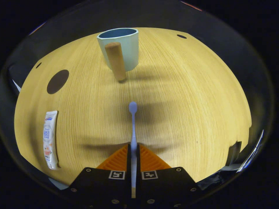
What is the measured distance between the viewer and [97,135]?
0.140 m

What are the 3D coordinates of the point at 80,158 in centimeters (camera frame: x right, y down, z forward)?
(-10.6, 11.4, 12.0)

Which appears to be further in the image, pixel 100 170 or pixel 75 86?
pixel 75 86

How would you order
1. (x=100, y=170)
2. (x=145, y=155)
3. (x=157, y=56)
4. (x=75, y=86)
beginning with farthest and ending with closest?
(x=157, y=56) → (x=75, y=86) → (x=145, y=155) → (x=100, y=170)

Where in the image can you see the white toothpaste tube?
(50, 139)

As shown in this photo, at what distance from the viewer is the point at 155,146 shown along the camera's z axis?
0.136m

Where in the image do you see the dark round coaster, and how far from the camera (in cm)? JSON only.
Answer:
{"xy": [58, 81], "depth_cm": 18.4}

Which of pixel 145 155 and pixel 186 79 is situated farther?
pixel 186 79

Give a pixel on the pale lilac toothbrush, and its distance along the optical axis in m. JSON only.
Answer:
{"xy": [133, 125], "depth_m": 0.147}

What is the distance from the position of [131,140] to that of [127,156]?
0.036 metres

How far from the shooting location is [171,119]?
153 mm

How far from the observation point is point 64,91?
0.566ft

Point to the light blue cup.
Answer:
[123, 47]

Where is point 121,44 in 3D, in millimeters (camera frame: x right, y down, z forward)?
(-26, -110, 120)

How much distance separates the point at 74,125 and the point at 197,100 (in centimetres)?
25.1

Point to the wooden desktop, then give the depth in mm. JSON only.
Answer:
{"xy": [192, 101], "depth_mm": 167}

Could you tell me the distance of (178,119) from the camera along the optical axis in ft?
0.502

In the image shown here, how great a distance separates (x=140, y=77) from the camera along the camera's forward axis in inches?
7.25

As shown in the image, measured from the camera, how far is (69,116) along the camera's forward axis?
0.149 metres

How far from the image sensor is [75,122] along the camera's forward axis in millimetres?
145

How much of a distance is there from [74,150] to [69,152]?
1.7 centimetres

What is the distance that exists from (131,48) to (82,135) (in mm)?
199
